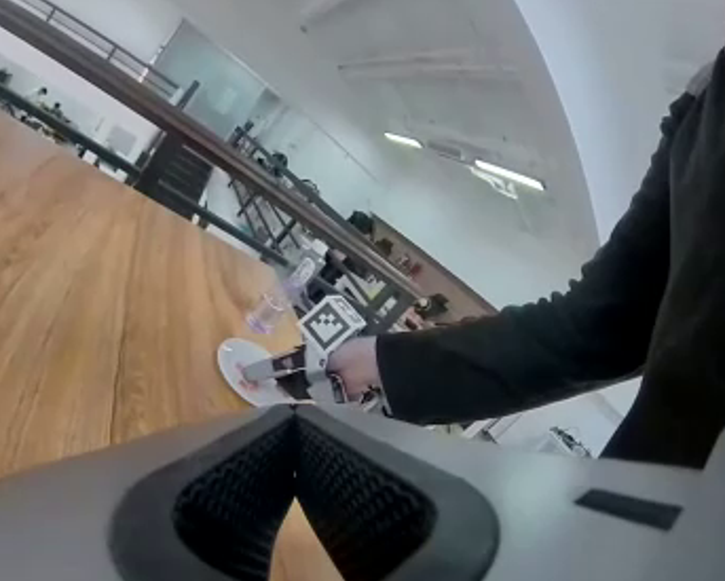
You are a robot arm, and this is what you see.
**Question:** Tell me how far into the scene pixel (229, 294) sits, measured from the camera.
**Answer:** approximately 66.3 cm

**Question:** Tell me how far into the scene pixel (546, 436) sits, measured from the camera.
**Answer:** approximately 348.4 cm

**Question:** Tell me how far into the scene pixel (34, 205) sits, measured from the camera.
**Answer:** approximately 34.5 cm

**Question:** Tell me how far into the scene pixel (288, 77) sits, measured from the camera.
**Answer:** approximately 522.6 cm

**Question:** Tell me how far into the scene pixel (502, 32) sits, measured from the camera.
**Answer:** approximately 105.4 cm

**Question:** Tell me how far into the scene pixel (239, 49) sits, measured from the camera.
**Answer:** approximately 455.2 cm

